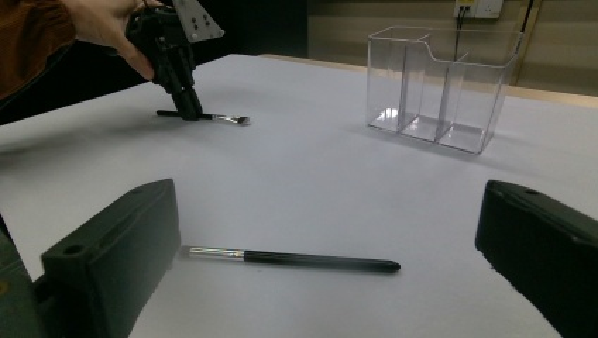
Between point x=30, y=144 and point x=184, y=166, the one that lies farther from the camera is point x=30, y=144.
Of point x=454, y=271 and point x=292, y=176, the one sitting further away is point x=292, y=176.
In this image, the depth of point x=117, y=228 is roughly 2.5 in.
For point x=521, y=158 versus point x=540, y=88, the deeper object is point x=540, y=88.
